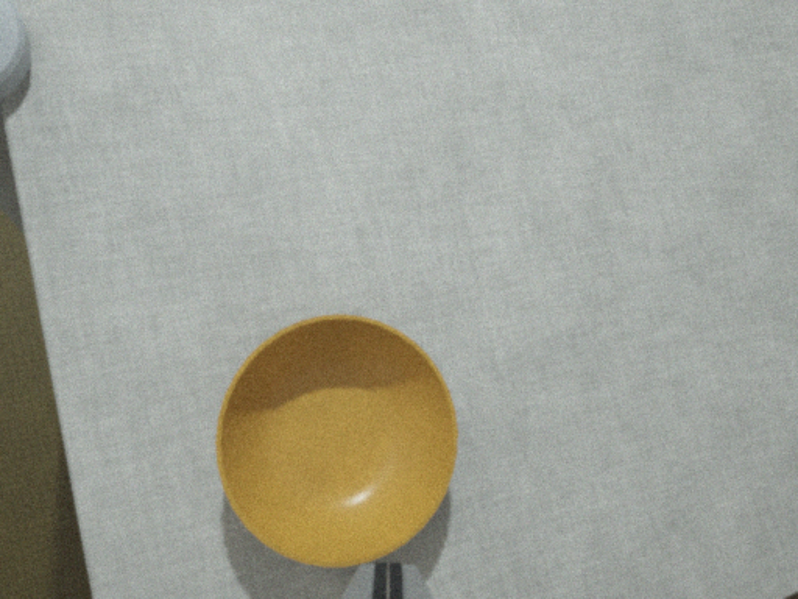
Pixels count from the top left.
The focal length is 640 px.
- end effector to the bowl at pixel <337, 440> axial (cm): 30.6
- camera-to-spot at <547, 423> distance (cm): 49.4
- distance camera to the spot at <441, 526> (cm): 45.5
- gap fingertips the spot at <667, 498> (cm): 45.0
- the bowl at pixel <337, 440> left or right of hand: left
